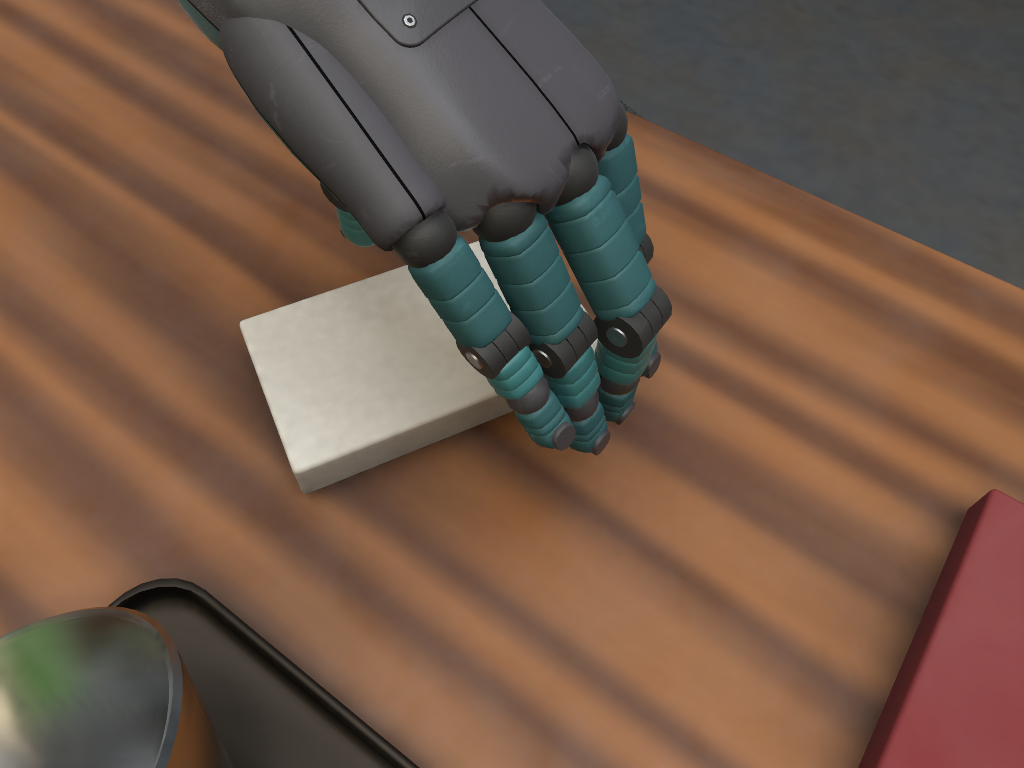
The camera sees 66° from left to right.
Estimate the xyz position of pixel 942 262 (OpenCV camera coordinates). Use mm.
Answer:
(185, -52, 336)

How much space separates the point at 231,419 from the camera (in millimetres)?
287

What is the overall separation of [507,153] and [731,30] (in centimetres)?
193.0

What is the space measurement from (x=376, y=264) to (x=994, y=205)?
1609mm

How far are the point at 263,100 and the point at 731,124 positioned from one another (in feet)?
5.443

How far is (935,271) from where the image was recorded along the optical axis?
333 mm

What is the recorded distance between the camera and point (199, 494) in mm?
270

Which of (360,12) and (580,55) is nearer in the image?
(360,12)

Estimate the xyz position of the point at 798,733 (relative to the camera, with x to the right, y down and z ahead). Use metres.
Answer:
(0.085, 0.103, 0.231)

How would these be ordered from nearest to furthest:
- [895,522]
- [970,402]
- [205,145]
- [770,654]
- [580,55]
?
[580,55] → [770,654] → [895,522] → [970,402] → [205,145]

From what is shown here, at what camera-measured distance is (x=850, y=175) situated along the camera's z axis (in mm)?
1587

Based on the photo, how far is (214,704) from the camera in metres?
0.230

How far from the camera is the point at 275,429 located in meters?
0.285

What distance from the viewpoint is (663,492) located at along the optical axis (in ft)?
0.898

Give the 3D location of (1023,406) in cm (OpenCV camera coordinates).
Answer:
(19.3, 0.9, 29.6)

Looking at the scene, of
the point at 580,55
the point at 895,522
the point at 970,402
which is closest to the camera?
the point at 580,55

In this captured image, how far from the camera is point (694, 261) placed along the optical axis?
0.334 metres

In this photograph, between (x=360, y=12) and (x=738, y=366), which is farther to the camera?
(x=738, y=366)

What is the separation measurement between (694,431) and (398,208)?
0.523 ft

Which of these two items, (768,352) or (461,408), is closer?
(461,408)

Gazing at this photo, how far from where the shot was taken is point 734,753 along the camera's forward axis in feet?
0.748

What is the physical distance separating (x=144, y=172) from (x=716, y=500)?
0.945 feet

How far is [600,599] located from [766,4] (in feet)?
6.673
